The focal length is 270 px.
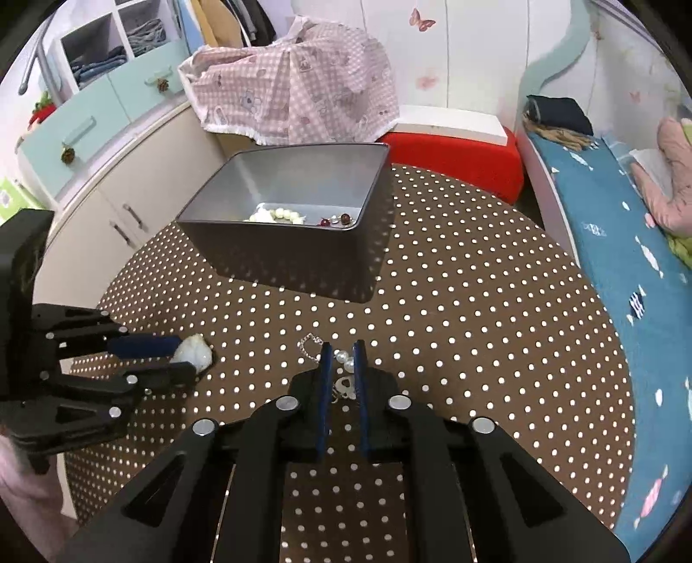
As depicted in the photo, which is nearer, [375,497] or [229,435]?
[229,435]

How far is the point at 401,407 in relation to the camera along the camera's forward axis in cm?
7.3

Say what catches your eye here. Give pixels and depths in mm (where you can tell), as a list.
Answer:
- grey metal box (294,256): 161 mm
- blue sheet (626,260)
- bead bracelet (277,214)
- red stool (453,159): 1029 mm

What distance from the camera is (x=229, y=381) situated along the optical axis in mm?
167

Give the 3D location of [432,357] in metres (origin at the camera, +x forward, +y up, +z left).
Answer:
(0.154, -0.042, -0.056)

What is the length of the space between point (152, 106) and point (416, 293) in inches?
42.91

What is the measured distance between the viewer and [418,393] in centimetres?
14.4

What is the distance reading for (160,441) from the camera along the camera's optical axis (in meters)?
0.14

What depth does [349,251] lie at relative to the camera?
0.14m

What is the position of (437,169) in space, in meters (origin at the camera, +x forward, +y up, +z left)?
(1.102, 0.549, -0.445)

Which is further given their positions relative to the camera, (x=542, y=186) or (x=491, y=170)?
(x=491, y=170)

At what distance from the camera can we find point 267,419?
0.07 metres

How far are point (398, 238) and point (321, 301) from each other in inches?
3.20

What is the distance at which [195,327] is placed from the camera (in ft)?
0.65

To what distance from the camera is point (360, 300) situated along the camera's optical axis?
0.18 metres

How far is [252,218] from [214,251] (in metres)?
0.07

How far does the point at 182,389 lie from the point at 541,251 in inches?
12.20

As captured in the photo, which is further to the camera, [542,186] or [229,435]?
[542,186]
